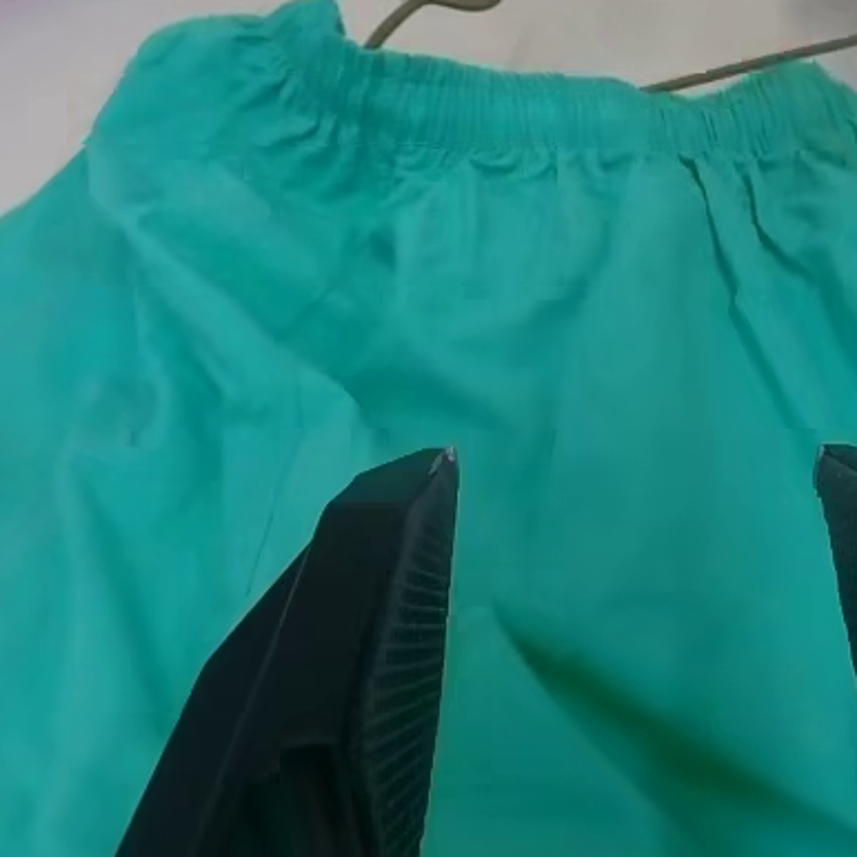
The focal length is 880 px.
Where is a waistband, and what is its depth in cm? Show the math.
Location: (427, 103)
Endpoints: (284, 54), (853, 142)
Size in the image = sqrt((853 - 284)^2 + (142 - 54)^2) = 576 px
Physical size ≈ 16.9 cm
Depth = focal length * physical size / size in the image = 880 * 16.9 / 576 = 25.8 cm
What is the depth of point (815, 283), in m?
0.23
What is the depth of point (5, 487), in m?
0.20
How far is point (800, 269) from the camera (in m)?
0.23
